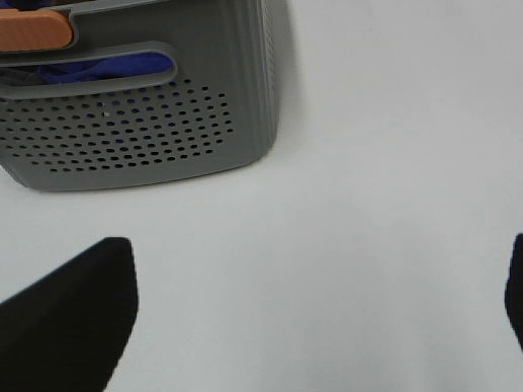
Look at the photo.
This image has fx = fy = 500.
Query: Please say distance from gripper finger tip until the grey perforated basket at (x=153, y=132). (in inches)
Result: 11.5 inches
